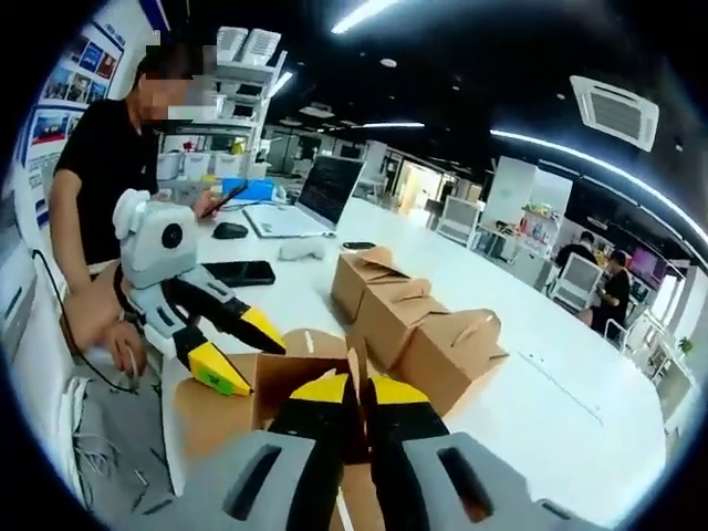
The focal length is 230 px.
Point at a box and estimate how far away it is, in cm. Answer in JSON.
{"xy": [370, 268], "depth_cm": 37.3}
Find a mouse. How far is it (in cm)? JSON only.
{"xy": [227, 231], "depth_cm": 54.4}
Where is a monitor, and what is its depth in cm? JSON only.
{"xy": [333, 176], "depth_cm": 79.2}
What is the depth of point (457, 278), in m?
0.69
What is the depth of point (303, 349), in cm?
19.1
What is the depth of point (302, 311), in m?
0.37
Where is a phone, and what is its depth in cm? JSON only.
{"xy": [235, 273], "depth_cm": 39.4}
